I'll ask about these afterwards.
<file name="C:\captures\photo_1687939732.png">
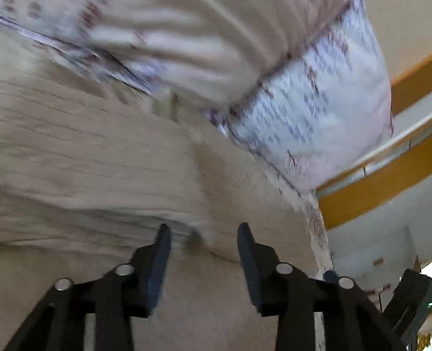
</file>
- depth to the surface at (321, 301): 6.5 centimetres
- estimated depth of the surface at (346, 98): 34.8 centimetres
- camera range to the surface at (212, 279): 17.3 centimetres
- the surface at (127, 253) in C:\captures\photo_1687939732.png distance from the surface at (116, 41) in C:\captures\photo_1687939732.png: 20.6 centimetres
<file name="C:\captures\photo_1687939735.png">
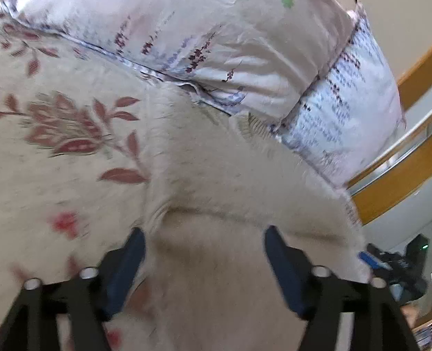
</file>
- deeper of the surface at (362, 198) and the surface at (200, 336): The surface at (362, 198)
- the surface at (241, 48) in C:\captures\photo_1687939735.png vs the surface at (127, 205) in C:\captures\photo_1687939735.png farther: The surface at (241, 48) in C:\captures\photo_1687939735.png
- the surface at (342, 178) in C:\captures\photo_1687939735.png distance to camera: 57.8 centimetres
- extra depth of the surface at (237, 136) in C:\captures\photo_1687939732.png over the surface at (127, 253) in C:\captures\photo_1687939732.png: 25.1 centimetres
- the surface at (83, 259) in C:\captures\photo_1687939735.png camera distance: 10.1 centimetres
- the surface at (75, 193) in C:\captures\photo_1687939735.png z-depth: 11.9 centimetres
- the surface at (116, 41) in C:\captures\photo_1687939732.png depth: 17.4 centimetres
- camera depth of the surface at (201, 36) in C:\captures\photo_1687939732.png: 19.9 centimetres
